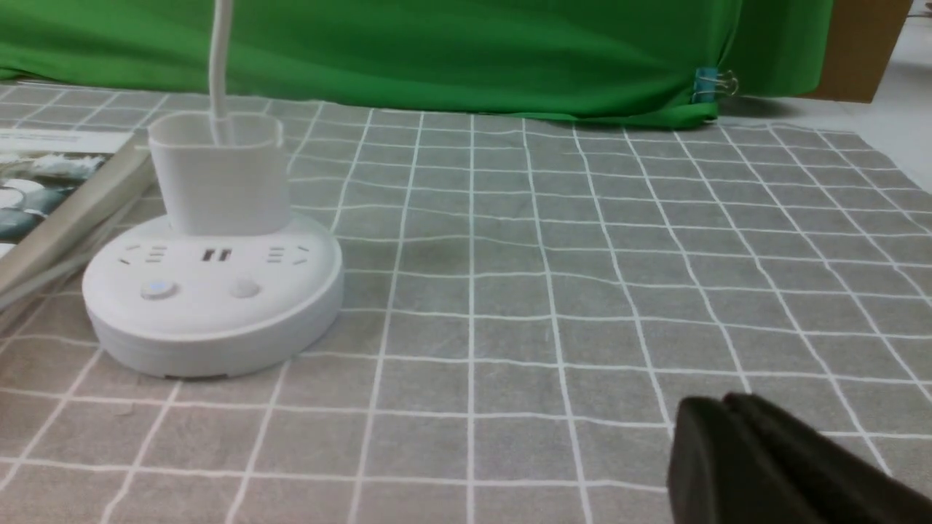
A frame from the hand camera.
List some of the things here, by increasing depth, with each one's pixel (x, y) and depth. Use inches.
white power strip: [162, 301], 12.9 in
white power adapter: [231, 281], 13.6 in
green cloth: [631, 62], 24.6 in
blue binder clip: [709, 84], 24.9 in
brown cardboard box: [863, 35], 27.4 in

